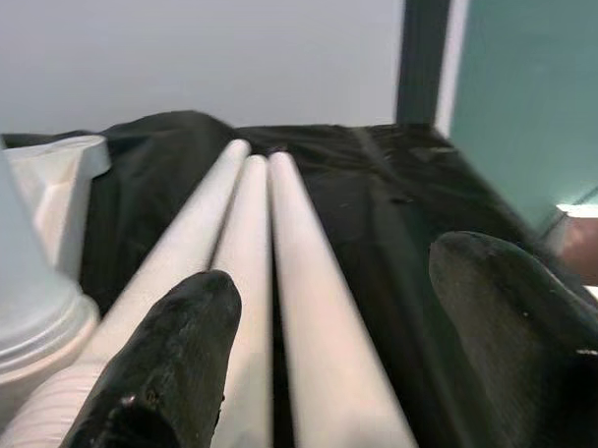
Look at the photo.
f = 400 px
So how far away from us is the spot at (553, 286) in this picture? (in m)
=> Somewhere near 0.069 meters.
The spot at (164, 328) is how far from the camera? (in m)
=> Depth: 0.068 meters.
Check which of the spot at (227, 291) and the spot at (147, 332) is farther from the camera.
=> It would be the spot at (227, 291).
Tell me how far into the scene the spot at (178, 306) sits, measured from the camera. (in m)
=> Maybe 0.076 meters.
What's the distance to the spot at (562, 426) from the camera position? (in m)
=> About 0.061 meters from the camera.
